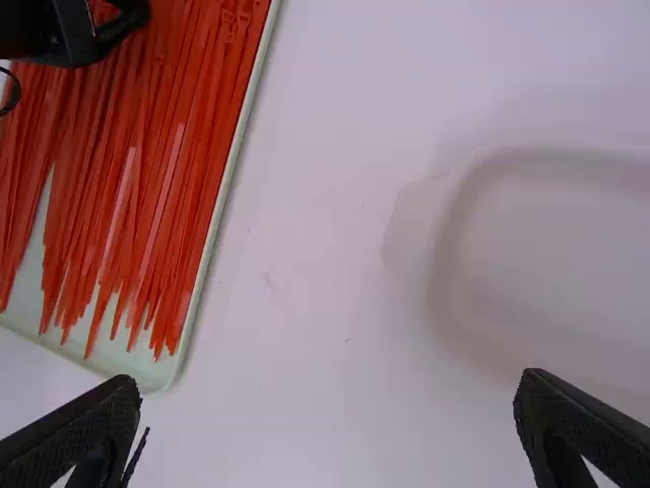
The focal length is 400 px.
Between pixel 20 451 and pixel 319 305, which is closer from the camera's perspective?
pixel 20 451

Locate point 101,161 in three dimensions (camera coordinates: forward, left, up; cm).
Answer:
(34.6, 19.7, 7.7)

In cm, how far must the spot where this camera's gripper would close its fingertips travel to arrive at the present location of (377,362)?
19.1

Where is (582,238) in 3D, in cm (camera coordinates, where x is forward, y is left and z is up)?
(24.3, -15.7, 0.6)

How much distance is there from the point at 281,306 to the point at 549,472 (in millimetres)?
232

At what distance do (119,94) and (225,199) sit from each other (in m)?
0.139

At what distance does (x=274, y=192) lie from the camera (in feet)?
1.000

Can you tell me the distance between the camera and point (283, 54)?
30.7cm

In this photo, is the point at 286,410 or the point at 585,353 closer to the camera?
the point at 585,353

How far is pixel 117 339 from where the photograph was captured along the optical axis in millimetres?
340

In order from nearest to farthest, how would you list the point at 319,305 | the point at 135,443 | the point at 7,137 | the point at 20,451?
the point at 20,451
the point at 319,305
the point at 135,443
the point at 7,137

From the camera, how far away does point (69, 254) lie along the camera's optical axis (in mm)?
356

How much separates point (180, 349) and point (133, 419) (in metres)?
0.238

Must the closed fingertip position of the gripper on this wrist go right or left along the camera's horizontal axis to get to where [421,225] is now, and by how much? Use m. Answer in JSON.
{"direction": "right", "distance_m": 0.055}

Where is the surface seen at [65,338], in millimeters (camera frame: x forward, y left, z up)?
(358, 237, -81)

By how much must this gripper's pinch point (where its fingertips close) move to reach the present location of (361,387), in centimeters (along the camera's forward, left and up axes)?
(18.6, -2.4, -6.3)

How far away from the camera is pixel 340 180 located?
29.0 centimetres

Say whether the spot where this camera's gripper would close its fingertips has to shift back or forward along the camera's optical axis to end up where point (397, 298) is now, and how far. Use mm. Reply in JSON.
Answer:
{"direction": "forward", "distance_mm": 180}

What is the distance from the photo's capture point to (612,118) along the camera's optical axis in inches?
9.49

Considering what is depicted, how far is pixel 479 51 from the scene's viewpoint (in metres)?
0.265

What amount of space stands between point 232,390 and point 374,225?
0.169 metres

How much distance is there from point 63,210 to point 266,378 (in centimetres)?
24.2

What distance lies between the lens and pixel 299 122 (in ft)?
0.988

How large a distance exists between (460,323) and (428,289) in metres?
0.031

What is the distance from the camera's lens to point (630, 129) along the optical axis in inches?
9.38

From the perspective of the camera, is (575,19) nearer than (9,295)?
Yes

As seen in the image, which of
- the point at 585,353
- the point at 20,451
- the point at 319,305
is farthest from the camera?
the point at 319,305
